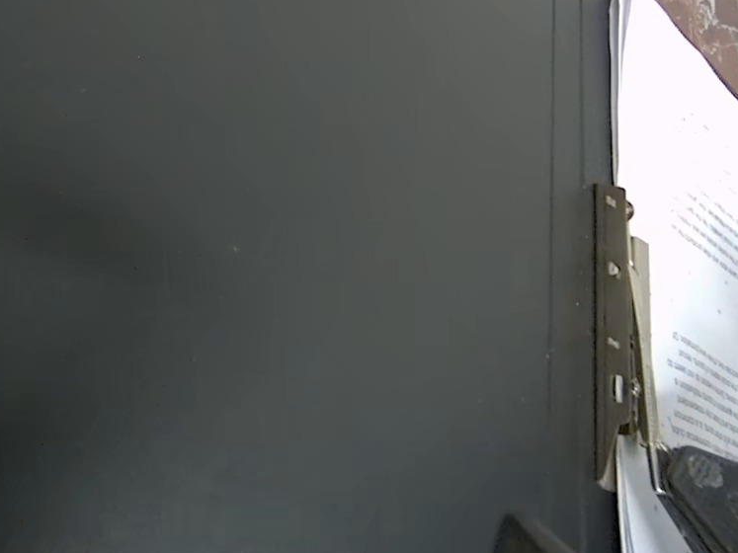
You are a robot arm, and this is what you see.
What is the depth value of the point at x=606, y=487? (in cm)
25.7 centimeters
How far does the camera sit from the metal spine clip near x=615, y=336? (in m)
0.266 meters
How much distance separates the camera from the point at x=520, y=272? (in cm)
23.5 centimeters
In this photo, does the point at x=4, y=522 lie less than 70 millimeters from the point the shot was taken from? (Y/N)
N
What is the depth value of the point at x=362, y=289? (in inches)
7.0 inches
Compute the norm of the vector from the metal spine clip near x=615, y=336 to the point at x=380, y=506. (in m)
0.123 meters
